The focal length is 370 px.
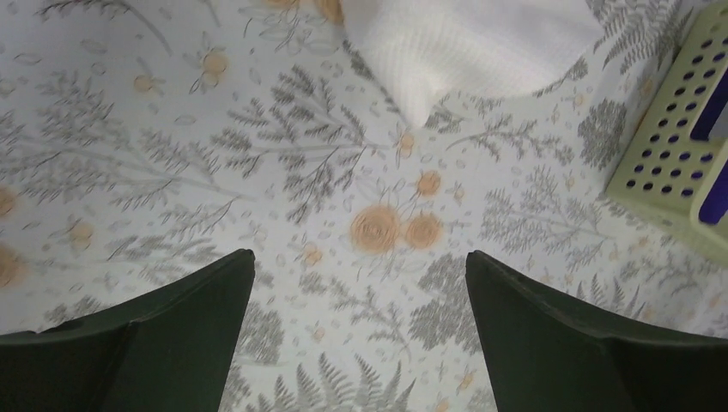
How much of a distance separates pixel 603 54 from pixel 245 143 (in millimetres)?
305

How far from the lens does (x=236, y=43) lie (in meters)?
0.224

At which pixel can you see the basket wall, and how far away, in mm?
[670, 164], 303 mm

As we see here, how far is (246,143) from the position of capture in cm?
24.0

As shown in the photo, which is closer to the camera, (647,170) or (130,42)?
(130,42)

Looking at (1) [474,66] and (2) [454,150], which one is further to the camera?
(2) [454,150]

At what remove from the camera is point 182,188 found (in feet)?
0.767

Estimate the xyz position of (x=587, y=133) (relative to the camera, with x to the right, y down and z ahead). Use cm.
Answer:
(19.9, -6.8, 32.8)

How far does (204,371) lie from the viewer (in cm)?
10.4

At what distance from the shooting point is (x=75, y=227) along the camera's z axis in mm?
220

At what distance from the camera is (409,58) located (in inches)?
8.42

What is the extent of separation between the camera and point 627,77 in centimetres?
32.7

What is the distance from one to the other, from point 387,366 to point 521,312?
248 mm

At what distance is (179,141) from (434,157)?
17.8 centimetres

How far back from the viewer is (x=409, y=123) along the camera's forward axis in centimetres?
26.5

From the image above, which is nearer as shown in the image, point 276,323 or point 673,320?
point 276,323

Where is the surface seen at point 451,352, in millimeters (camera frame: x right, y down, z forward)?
(79, 132, 338)

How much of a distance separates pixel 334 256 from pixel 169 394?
194 mm
